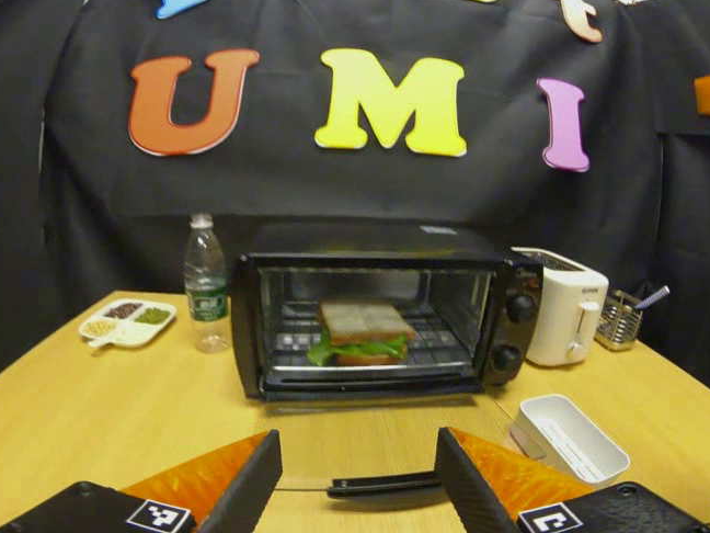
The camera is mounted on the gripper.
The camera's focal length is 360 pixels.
the spot at (533, 181) camera distance (inches): 28.6
the spot at (132, 317) distance from viewpoint (inches): 19.4
the spot at (289, 303) z-depth (inches): 20.6
distance from camera to the spot at (652, 244) (inches): 28.7
measured depth of the spot at (646, 158) (inches): 28.1
lens-to-spot at (460, 284) distance (inches): 16.5
camera depth of the spot at (581, 157) (inches): 27.8
